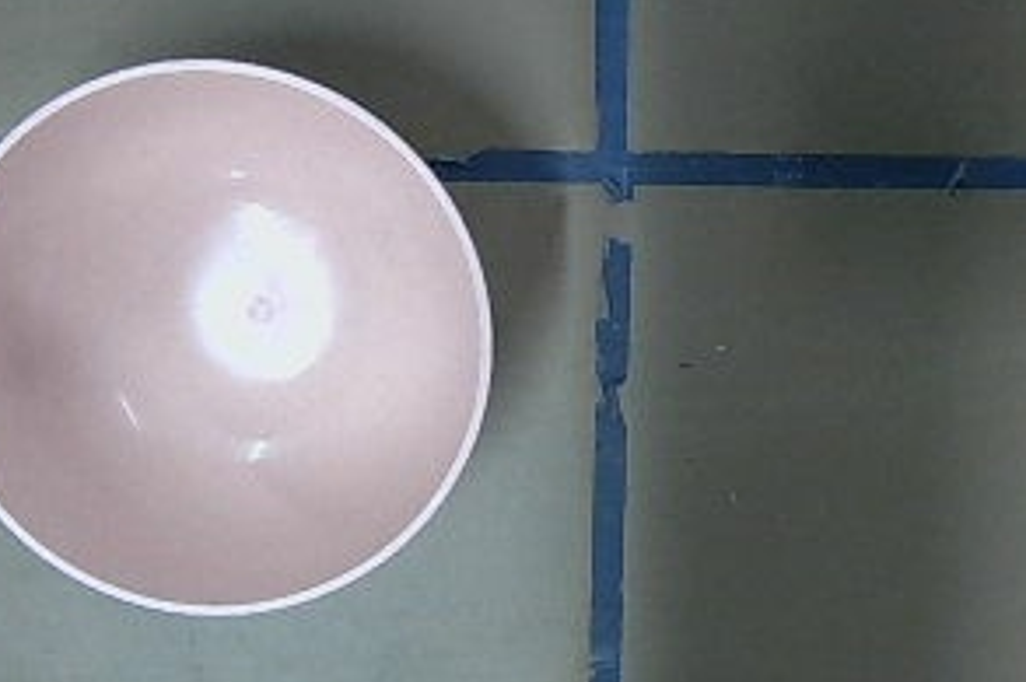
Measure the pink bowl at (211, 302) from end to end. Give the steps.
Actual size ≈ 14.8 cm
Edges: (8, 138), (407, 536)
Size in the image = √((407 - 8)² + (536 - 138)²) = 564 px
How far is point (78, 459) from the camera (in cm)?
46.8
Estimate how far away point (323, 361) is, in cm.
48.9
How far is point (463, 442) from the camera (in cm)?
43.4
